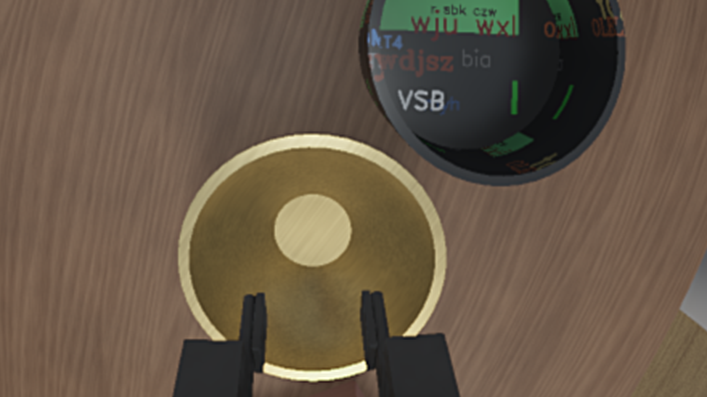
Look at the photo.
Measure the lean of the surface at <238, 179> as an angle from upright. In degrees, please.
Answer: 26
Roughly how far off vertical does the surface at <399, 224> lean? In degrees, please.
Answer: 34
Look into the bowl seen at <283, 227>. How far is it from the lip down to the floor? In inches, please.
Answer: 1.4
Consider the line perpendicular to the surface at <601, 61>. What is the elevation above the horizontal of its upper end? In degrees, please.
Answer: 1
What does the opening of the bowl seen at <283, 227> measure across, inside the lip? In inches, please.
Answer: 3.0
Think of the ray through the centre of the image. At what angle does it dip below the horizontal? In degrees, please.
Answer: 73
